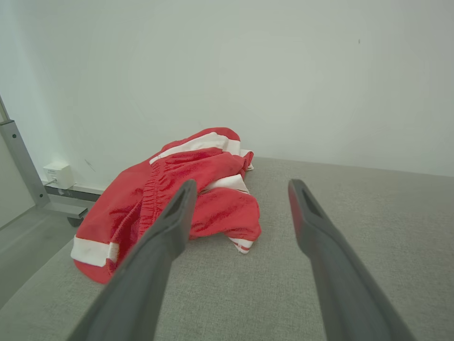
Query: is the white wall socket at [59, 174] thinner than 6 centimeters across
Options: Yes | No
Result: No
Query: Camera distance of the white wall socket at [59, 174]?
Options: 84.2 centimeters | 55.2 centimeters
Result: 84.2 centimeters
